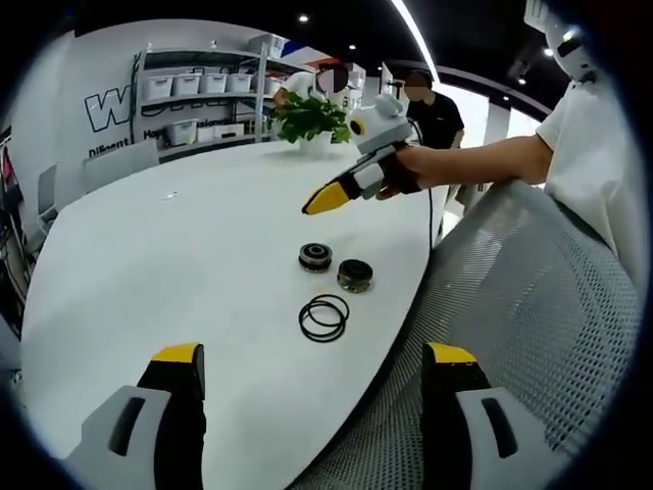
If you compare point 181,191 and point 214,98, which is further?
point 214,98

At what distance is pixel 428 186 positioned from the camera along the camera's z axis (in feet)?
0.925

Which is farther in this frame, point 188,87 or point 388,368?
point 188,87

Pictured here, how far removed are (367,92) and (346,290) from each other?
570.1cm

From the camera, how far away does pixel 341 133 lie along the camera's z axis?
851 mm

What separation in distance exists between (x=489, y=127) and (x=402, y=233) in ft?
18.689

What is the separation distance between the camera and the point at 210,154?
37.53 inches

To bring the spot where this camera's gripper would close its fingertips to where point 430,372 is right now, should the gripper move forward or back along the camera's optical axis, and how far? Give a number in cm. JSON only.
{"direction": "back", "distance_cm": 3.9}

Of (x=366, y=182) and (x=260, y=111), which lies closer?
(x=366, y=182)

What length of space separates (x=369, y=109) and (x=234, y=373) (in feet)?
1.083

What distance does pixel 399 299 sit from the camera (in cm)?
24.4

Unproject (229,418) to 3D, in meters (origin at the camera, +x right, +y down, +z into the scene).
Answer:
(-0.072, 0.130, 0.117)

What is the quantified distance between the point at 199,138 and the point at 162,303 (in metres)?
2.502

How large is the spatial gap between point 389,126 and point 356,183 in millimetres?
91

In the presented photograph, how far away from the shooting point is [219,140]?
202.2 cm

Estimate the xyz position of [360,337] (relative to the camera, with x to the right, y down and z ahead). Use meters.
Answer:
(0.037, 0.086, 0.198)

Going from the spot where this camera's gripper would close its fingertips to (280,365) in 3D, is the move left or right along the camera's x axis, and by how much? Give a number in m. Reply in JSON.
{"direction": "left", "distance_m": 0.040}

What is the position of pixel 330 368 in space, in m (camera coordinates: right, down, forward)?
(0.006, 0.103, 0.168)

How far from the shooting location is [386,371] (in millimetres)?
176

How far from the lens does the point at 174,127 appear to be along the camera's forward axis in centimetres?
158.7

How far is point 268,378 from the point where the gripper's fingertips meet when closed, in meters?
0.079

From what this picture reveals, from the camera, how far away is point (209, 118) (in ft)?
7.094

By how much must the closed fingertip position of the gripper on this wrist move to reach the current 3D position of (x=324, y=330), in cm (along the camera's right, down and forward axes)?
(-0.1, 2.0, 8.7)

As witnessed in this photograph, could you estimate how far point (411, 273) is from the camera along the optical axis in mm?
286

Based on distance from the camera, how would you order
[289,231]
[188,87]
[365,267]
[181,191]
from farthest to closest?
[188,87] > [181,191] > [289,231] > [365,267]

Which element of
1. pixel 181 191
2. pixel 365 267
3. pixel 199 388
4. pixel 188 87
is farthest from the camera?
pixel 188 87

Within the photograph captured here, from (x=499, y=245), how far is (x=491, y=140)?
5.708m
